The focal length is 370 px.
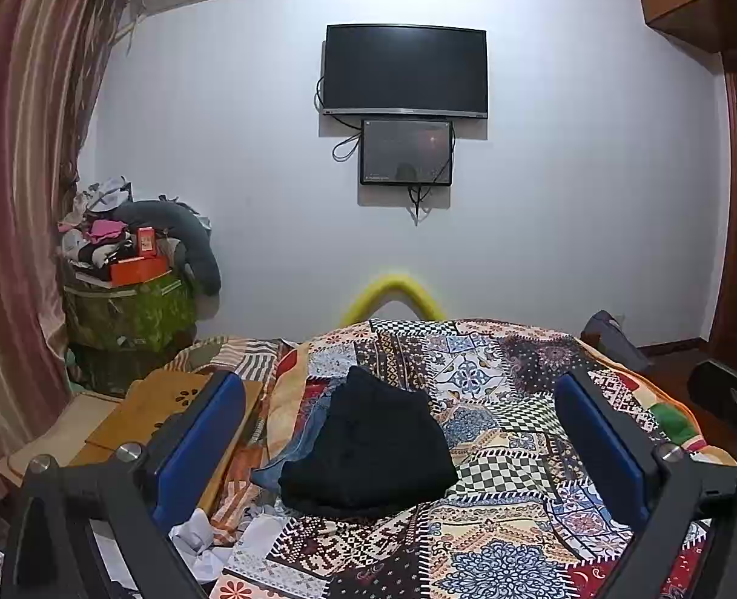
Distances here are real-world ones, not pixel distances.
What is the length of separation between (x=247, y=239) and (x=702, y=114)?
2.765m

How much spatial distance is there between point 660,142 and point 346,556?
2.297 meters

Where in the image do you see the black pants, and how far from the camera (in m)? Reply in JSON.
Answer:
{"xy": [371, 453], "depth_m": 0.606}

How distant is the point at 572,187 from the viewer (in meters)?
1.575

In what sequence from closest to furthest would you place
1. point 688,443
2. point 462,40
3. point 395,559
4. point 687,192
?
point 395,559
point 688,443
point 462,40
point 687,192

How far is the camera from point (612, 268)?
169.3 centimetres

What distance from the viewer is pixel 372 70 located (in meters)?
1.389

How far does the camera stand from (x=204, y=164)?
62.81 inches

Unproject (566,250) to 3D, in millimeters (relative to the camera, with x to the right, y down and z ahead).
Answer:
(993, -235, 1674)

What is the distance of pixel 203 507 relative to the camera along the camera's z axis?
1.654ft

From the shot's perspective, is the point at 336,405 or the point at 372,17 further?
the point at 372,17

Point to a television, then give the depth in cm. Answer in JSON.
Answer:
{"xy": [406, 69], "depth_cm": 138.3}

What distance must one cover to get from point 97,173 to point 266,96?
1.102 metres

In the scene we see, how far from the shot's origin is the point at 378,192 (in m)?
1.619

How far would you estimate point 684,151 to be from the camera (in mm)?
1457

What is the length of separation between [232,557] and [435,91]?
1672 mm

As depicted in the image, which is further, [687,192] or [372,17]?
[687,192]

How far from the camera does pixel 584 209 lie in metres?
1.605

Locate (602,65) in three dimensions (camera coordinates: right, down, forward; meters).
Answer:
(1.203, -1.201, 1.363)
